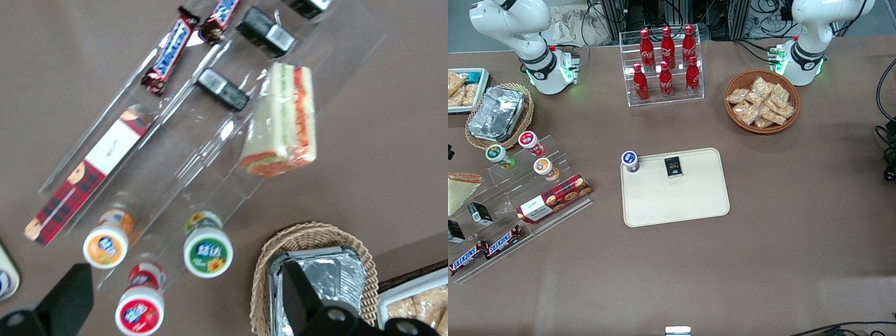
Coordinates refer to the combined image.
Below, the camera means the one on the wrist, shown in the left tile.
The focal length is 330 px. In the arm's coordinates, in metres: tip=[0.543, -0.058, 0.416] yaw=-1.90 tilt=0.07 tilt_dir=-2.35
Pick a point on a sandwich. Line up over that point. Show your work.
Sandwich: pixel (283, 120)
Spot straight below the gripper: (192, 147)
Error right in the image: about 0.100 m
Error up in the image: about 0.056 m
Image right, in the arm's axes = (cos(yaw), sin(yaw)) = (cos(-1.90), sin(-1.90)) = (-0.323, -0.946)
Image up, in the arm's axes = (-sin(yaw), cos(yaw)) = (0.946, -0.323)
Move = error right * image right + error up * image up = 0.100 * (-0.323, -0.946) + 0.056 * (0.946, -0.323) = (0.021, -0.113) m
Goal = tip + move = (0.543, -0.058) + (0.021, -0.113) = (0.564, -0.171) m
Length of the move = sqrt(0.021^2 + (-0.113)^2) = 0.115 m
Lined up already (within 0.02 m)? 0.115 >= 0.02, so no
